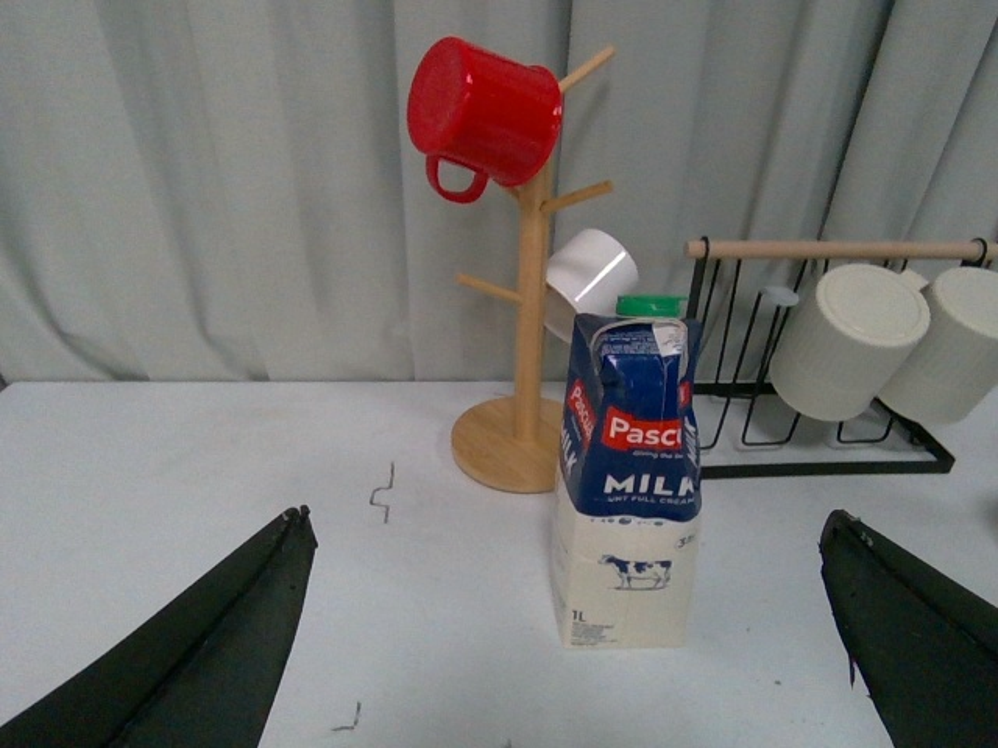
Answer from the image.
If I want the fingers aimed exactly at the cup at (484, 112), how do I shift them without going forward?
Left: 0.016 m, up: 0.028 m.

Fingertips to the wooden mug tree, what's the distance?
Roughly 0.420 m.

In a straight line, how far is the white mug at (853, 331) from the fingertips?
Roughly 0.384 m.

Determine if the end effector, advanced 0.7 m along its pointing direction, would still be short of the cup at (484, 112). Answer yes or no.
No.

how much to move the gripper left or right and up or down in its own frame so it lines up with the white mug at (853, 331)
Right: 0.225 m, down: 0.104 m.

